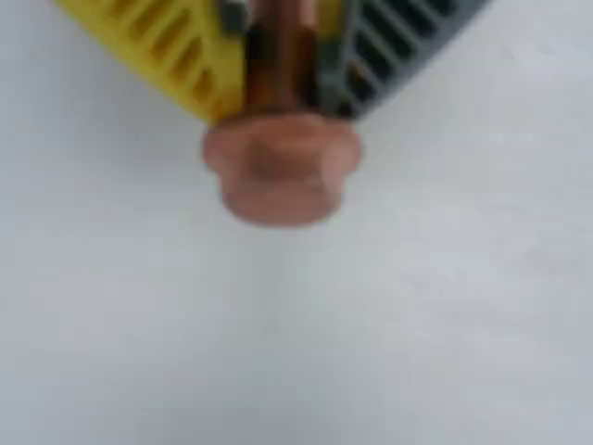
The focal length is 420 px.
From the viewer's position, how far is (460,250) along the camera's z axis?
0.629 ft

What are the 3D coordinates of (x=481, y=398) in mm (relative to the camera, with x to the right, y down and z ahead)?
(76, 71, 165)

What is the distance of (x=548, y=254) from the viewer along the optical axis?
193 millimetres

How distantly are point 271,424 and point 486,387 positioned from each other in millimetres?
86

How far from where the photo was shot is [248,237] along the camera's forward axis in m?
0.19

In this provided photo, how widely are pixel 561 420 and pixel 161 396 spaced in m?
0.15

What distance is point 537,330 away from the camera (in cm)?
17.8

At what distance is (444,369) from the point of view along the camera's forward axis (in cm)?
16.9

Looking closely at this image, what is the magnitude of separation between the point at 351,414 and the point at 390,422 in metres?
0.01

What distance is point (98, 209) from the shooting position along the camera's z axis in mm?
186

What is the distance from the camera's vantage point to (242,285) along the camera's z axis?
177 millimetres

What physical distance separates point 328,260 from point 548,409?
0.10m

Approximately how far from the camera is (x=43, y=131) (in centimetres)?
19.8

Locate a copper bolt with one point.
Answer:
[281, 167]

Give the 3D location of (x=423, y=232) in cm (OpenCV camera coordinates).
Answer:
(6.3, 0.7, 19.4)
